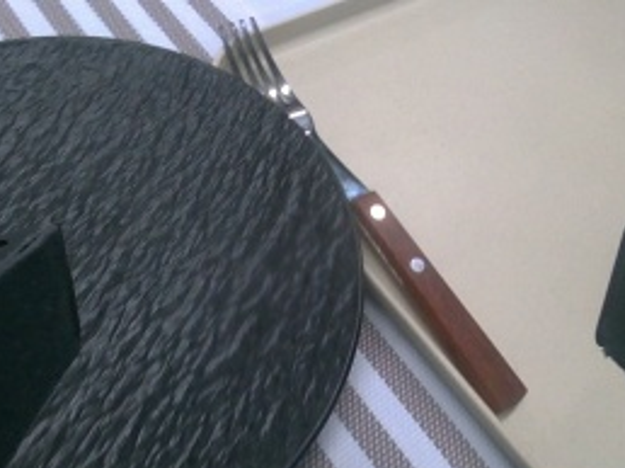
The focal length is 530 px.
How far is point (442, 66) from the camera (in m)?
0.275
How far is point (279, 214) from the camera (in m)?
0.199
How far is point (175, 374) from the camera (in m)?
0.169
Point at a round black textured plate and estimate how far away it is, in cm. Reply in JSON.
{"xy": [95, 137], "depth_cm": 20.8}
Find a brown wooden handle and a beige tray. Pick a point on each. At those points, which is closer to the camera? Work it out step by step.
Brown wooden handle: pixel (473, 355), depth ≈ 19.0 cm
Beige tray: pixel (541, 122), depth ≈ 26.6 cm
Comparison: 19.0 < 26.6
Answer: brown wooden handle
